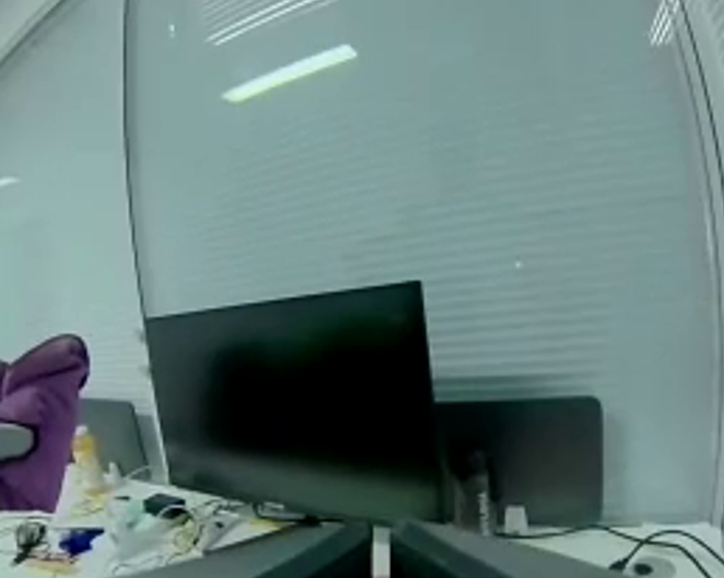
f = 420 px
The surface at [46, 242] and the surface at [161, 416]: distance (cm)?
89 cm
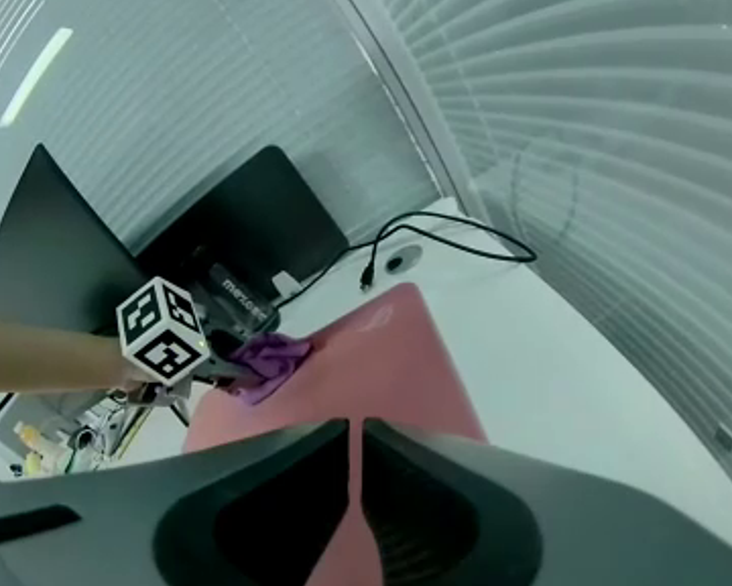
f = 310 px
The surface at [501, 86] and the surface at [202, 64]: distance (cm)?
46 cm
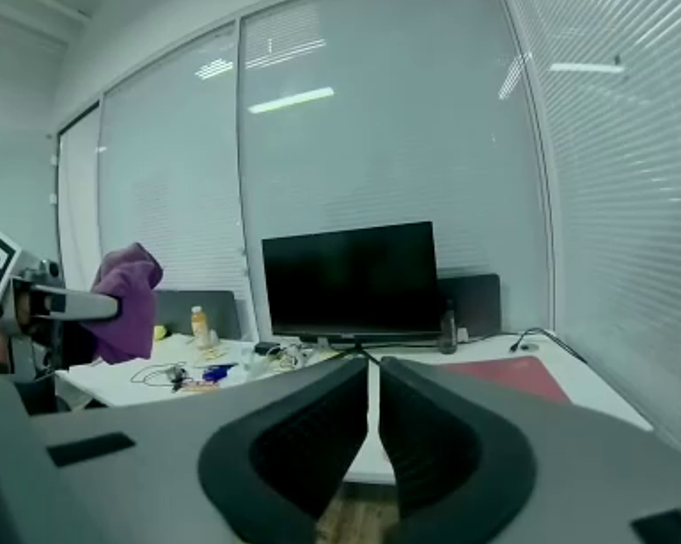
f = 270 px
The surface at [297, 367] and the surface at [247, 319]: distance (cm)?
42 cm
